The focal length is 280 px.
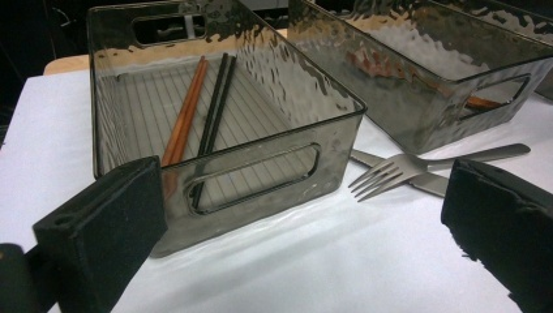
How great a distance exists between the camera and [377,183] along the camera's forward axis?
0.22m

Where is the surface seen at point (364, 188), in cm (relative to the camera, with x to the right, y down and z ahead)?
(7.0, 2.5, 22.6)

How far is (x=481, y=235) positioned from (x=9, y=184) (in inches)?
11.96

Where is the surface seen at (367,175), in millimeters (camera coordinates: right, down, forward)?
(74, 15, 230)

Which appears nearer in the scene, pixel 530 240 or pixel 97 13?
pixel 530 240

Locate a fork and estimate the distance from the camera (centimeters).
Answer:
[391, 172], 22.1 centimeters

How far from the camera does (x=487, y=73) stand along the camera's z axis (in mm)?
216

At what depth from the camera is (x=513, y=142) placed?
0.28m

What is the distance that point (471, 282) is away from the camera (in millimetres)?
177

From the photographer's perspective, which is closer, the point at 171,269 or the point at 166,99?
the point at 171,269

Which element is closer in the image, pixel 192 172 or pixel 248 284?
pixel 192 172

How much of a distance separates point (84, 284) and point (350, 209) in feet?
0.60

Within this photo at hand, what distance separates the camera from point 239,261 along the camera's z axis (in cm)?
18.2

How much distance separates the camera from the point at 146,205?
0.255 ft

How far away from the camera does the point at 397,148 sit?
26.5cm

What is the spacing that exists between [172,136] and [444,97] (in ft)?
0.74

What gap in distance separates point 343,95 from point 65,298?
0.18 m

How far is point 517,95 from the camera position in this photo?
0.27 m
